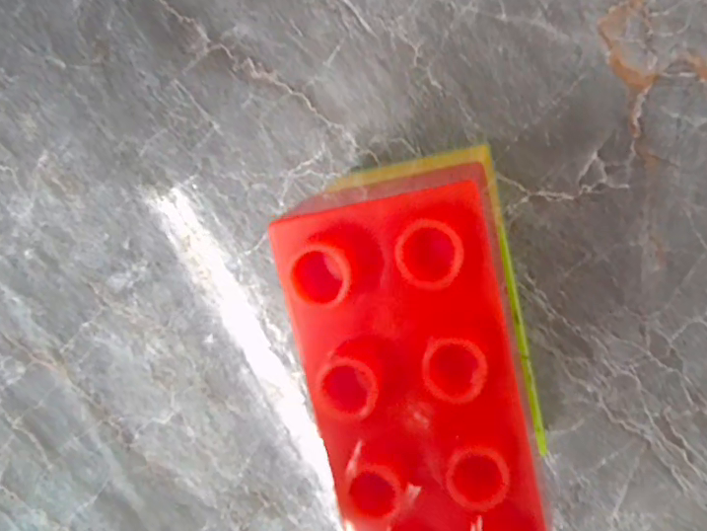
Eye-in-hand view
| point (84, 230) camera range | 16.1 cm |
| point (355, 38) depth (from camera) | 13.7 cm |
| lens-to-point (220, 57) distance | 14.4 cm |
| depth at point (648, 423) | 14.3 cm |
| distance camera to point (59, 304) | 16.7 cm |
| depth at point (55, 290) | 16.6 cm |
